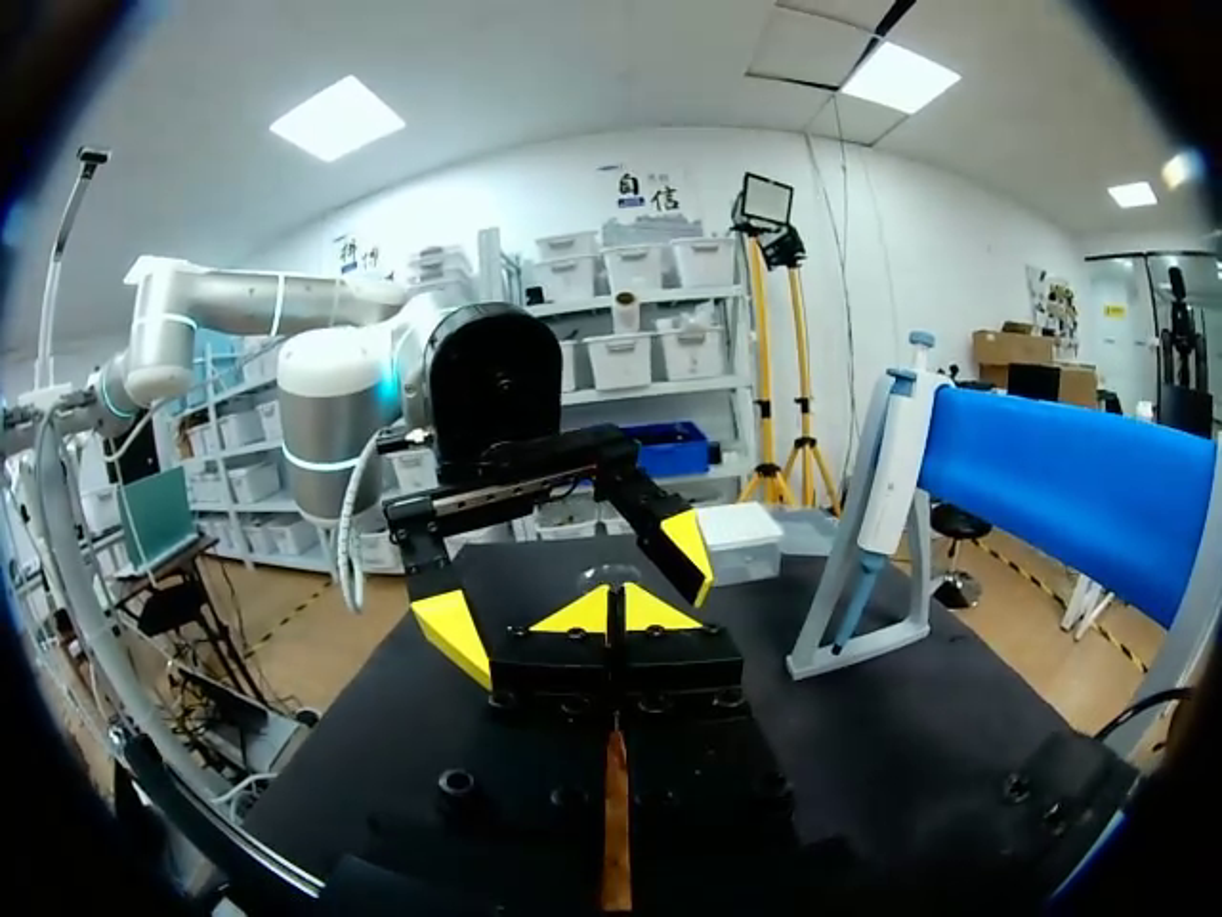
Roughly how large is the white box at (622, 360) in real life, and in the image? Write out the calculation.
Real size ~ 24.5 cm
Edges: (592, 363), (649, 359)
Size in pixels = sqrt((649 - 592)**2 + (363 - 359)**2) = 57 px
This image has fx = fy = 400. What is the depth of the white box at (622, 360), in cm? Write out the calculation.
Depth = focal length * real size / size in pixels = 400 * 24.5 / 57 = 171.9 cm
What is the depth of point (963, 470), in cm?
17.0
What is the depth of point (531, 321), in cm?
17.7
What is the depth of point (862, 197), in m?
2.005
